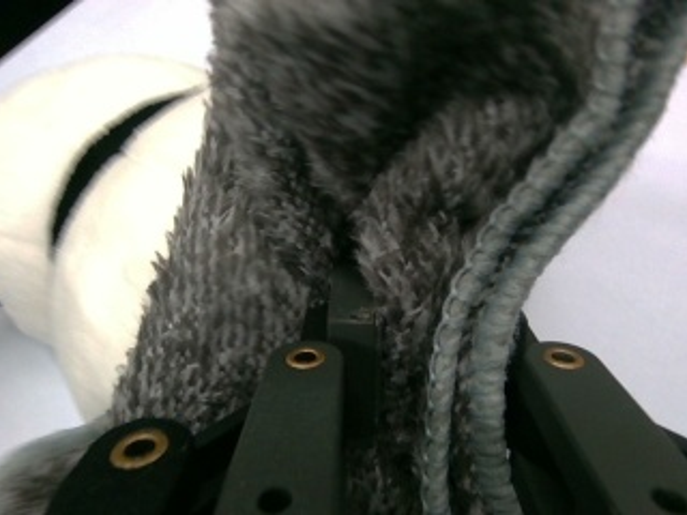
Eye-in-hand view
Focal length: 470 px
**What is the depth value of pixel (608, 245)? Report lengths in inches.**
7.9 in

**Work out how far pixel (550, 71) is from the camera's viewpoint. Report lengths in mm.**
63 mm

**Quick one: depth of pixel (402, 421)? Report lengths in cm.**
8.3 cm

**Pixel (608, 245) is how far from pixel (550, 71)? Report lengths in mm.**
166 mm

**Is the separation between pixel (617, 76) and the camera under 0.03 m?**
no

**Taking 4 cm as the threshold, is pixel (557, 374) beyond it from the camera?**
yes

